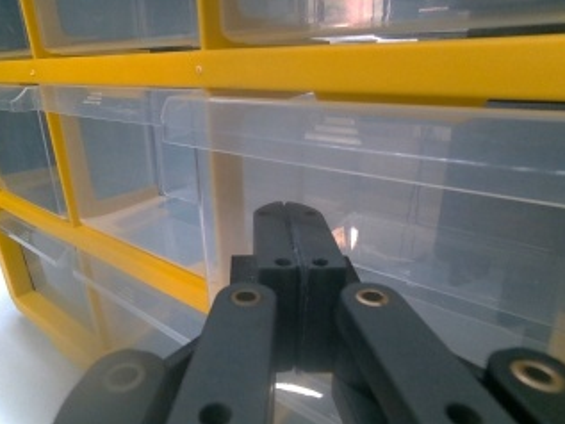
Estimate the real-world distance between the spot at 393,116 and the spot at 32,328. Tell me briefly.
Straight line: 35.3 cm.
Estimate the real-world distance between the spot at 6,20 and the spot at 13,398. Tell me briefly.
Straight line: 24.4 cm.
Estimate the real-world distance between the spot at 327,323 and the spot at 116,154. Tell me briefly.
Straight line: 14.7 cm.
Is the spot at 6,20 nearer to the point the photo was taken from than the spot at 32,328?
Yep.
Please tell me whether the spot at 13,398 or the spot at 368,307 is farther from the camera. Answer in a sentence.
The spot at 13,398 is deeper.
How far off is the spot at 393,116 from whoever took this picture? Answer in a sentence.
It's 8.9 cm away.
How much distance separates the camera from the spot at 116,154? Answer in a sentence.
I'd estimate 18.6 cm.
